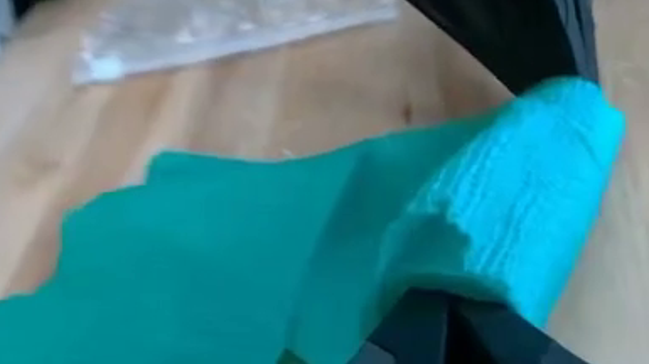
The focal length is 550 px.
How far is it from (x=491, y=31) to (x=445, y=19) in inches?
0.57

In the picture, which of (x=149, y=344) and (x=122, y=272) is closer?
(x=149, y=344)

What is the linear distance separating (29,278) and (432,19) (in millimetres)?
165

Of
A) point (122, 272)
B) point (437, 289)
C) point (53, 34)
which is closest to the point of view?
point (437, 289)

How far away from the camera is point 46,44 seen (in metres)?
0.34

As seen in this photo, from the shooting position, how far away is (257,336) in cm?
16.1

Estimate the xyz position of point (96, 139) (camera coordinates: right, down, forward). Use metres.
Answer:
(-0.098, -0.019, 0.254)

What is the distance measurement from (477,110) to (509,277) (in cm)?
11.4

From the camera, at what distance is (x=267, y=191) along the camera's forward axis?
195 mm

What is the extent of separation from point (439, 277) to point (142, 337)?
11.3 centimetres

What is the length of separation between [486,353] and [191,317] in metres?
0.12

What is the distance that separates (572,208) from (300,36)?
0.580 ft

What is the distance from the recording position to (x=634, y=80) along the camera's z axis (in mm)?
180

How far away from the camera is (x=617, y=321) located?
0.13 metres

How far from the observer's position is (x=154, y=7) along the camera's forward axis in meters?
0.32

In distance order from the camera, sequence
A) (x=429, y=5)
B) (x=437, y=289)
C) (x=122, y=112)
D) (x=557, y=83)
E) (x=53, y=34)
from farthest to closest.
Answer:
(x=53, y=34), (x=122, y=112), (x=429, y=5), (x=557, y=83), (x=437, y=289)

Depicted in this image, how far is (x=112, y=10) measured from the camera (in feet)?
1.11

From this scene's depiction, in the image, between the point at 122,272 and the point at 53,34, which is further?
the point at 53,34

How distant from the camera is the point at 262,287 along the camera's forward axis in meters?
0.17

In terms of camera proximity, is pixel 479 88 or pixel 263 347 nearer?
pixel 263 347

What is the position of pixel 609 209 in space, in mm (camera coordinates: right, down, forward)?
(83, 8, 149)

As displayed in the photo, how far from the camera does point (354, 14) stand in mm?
260

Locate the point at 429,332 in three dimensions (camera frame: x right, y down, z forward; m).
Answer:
(0.015, 0.022, 0.076)
